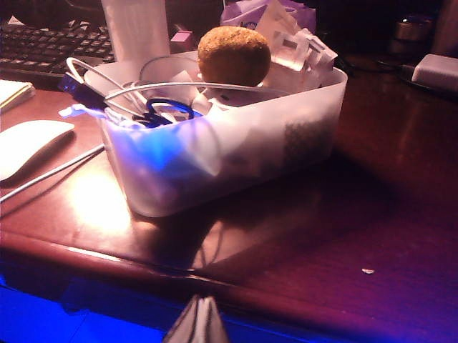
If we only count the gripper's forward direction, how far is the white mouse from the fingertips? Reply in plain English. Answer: Only counting the approach direction, the white mouse is forward of the fingertip plane by 24.8 cm.
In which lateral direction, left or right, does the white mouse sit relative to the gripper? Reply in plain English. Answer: Relative to my fingers, the white mouse is on my left.
